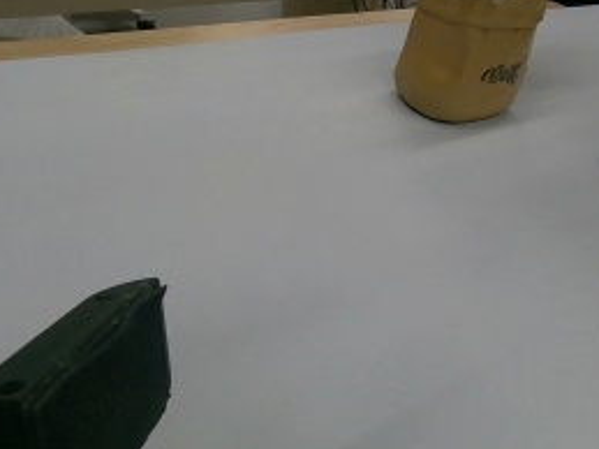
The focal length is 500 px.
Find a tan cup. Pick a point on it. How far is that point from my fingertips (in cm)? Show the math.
Where the fingertips would meet: pixel (388, 297), depth ≈ 11.2 cm
Tan cup: pixel (459, 75), depth ≈ 29.9 cm
Forward = object depth - fingertip depth = 29.9 - 11.2 = 18.7 cm
Right of the fingertips ≈ 6.0 cm
Down from the fingertips ≈ -12.2 cm
Straight-line distance = √(forward² + right² + down²) = √(18.7² + 6.0² + (-12.2)²) = 23.1 cm
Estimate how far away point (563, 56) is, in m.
0.447
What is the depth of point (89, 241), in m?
0.206
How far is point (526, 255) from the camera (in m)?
0.230
